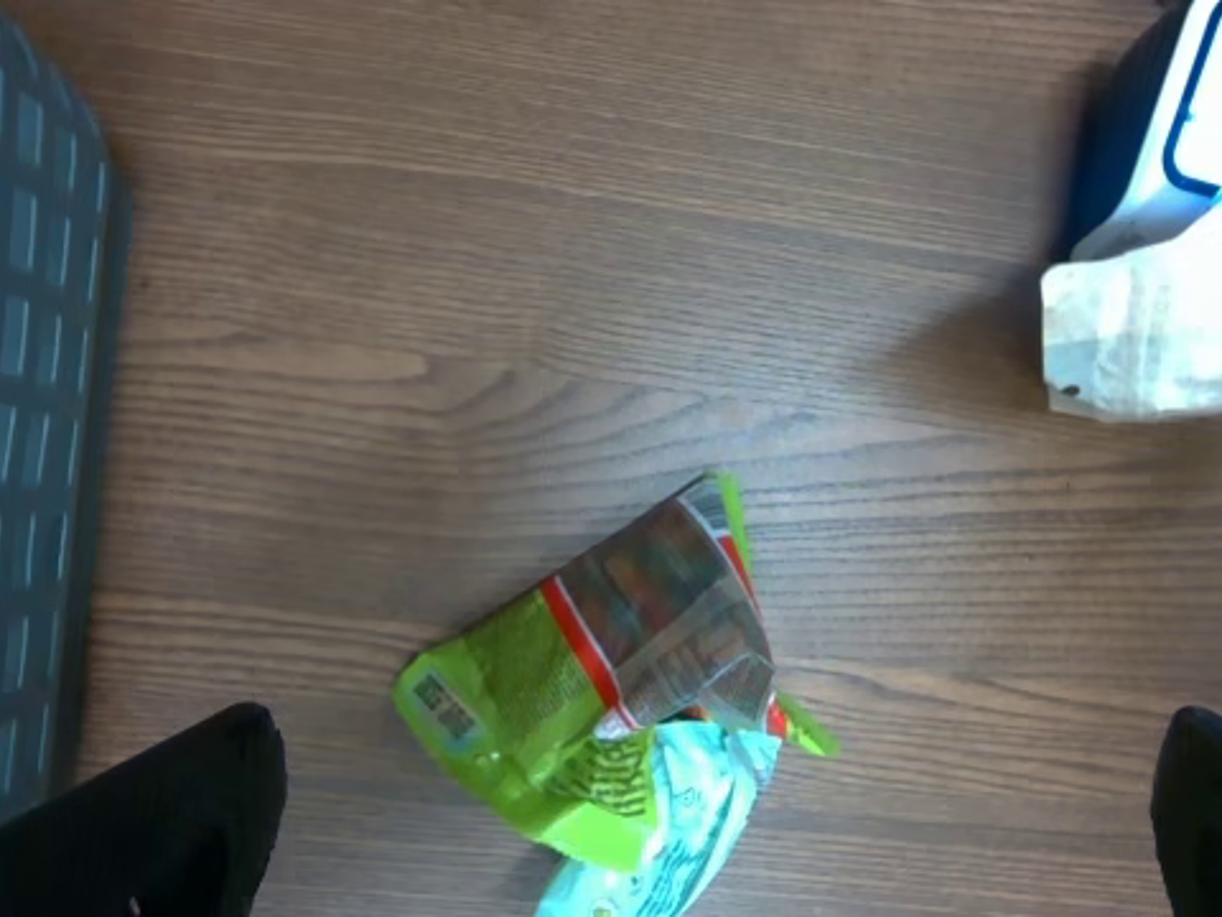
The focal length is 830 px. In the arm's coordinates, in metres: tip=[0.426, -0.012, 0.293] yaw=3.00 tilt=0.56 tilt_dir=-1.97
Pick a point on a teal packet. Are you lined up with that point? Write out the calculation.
Teal packet: at (711, 760)
Where the gripper would land: (604, 590)
Gap right in the picture ~ 0.045 m
Gap up in the picture ~ -0.068 m
Picture right, in the arm's axes = (cos(yaw), sin(yaw)) = (cos(3.00), sin(3.00)) = (-0.990, 0.141)
Picture up, in the arm's axes = (-sin(yaw), cos(yaw)) = (-0.141, -0.990)
Move = gap right * picture right + gap up * picture up = 0.045 * (-0.990, 0.141) + (-0.068) * (-0.141, -0.990) = (-0.035, 0.074) m
New position = tip + move = (0.426, -0.012) + (-0.035, 0.074) = (0.391, 0.062) m
Distance to move = sqrt((-0.035)**2 + 0.074**2) = 0.082 m
Lined up (within 0.02 m)? 0.082 >= 0.02, so no
